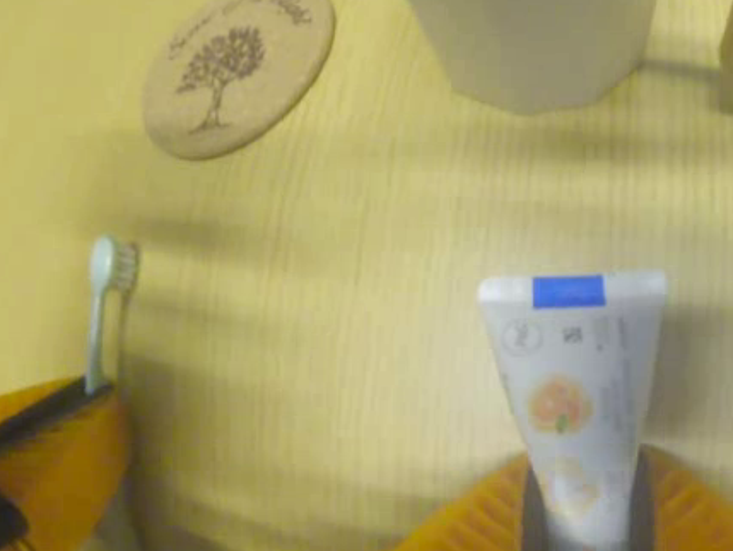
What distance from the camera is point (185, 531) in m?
0.17

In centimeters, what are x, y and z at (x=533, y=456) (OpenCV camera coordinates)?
(3.5, 4.7, 11.3)

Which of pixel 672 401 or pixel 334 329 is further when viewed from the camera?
pixel 334 329

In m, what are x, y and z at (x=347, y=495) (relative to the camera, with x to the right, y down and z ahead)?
(-0.010, 0.070, 0.148)

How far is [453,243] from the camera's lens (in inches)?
5.91

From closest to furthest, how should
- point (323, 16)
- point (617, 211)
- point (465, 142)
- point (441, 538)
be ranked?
point (441, 538), point (617, 211), point (465, 142), point (323, 16)

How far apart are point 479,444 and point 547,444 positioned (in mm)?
30

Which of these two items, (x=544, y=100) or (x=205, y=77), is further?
(x=205, y=77)

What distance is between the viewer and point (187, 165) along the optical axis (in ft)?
0.63

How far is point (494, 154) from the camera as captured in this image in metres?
0.15

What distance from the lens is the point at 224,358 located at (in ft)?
0.56

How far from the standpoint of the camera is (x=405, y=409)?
14.6 cm

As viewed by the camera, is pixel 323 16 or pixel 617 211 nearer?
pixel 617 211

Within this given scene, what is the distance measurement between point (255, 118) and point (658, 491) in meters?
0.18

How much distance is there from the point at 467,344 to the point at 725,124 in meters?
0.10

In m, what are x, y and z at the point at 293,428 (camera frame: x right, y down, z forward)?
(-0.025, 0.050, 0.157)

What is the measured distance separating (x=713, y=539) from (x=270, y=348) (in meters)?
0.13

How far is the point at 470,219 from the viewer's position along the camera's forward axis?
15.0cm

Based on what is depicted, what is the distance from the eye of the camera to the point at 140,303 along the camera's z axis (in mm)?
188

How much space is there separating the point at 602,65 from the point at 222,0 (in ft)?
0.56

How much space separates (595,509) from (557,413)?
29 mm

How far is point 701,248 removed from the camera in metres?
0.12

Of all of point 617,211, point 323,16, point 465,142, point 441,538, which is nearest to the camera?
point 441,538
